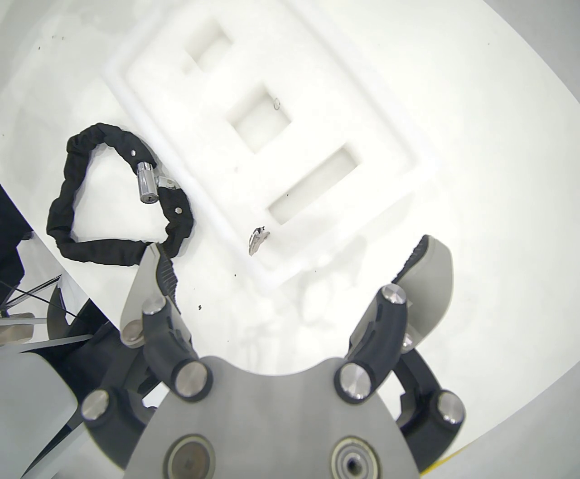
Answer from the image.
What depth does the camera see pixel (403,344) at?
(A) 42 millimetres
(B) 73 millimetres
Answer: (B)
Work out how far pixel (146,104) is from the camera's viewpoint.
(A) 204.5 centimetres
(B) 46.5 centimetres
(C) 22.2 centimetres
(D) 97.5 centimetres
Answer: (C)
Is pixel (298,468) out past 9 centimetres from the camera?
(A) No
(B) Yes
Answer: (A)
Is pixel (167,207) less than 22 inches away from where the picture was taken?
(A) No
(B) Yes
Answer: (B)
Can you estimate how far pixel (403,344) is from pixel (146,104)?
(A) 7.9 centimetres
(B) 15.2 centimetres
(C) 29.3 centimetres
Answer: (C)
